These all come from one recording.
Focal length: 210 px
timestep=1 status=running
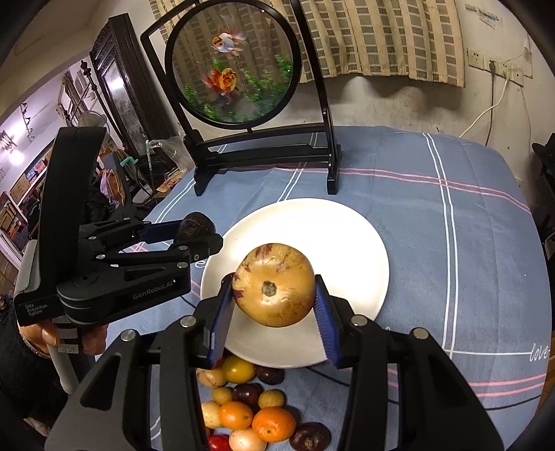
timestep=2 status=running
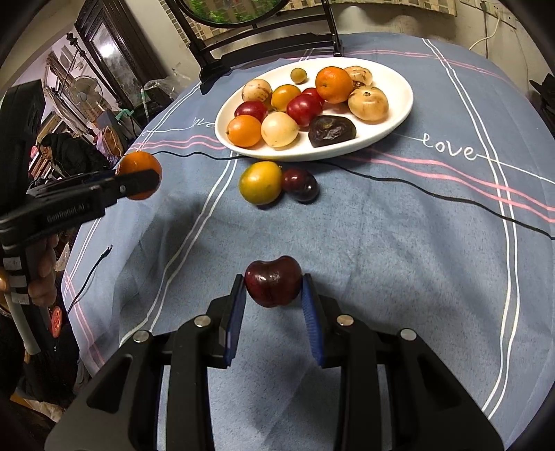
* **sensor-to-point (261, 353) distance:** 13.2 centimetres
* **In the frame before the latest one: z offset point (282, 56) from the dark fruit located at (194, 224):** 9.4 centimetres
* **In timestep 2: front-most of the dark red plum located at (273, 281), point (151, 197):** the dark red plum located at (273, 281)
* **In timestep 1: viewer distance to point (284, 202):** 35.3 centimetres
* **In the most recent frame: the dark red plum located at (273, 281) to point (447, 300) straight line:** 12.0 centimetres
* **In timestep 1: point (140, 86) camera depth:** 101.7 centimetres
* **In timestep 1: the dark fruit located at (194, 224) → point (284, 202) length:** 19.5 centimetres
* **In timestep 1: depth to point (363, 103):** 81.5 centimetres
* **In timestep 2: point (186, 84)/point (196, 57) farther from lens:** point (186, 84)
